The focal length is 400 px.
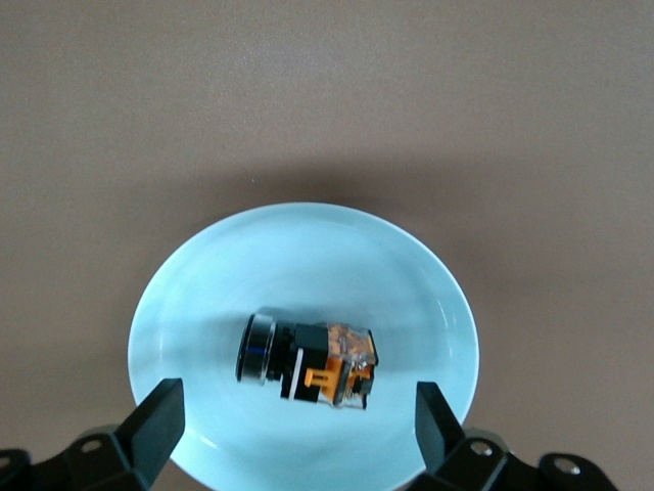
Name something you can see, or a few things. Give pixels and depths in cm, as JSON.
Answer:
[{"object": "orange switch", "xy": [308, 363], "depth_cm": 18.7}, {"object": "light blue plate", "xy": [308, 262], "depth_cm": 20.7}]

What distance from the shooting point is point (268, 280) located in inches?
8.28

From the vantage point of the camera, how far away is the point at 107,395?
0.229 m

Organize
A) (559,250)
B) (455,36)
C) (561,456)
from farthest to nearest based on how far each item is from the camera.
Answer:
(559,250) > (455,36) > (561,456)

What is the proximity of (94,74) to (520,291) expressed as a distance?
24.5 centimetres

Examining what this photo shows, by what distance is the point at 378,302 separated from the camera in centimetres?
21.5

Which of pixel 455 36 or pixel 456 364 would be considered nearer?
pixel 455 36

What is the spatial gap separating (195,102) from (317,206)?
7.7 cm

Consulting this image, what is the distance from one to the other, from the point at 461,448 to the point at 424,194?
5.09 inches

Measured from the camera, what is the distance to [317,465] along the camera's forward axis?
0.242m

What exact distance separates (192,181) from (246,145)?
0.033 m

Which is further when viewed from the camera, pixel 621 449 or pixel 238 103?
pixel 621 449

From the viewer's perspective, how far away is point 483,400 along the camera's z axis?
23.9 cm

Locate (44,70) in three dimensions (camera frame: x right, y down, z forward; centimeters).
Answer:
(-13.3, -8.3, 18.3)

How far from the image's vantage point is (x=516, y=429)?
0.245m

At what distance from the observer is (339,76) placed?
18.8 cm

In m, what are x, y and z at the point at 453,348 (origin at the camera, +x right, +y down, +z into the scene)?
(0.068, 0.056, 0.217)

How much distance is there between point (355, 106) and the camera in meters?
0.192
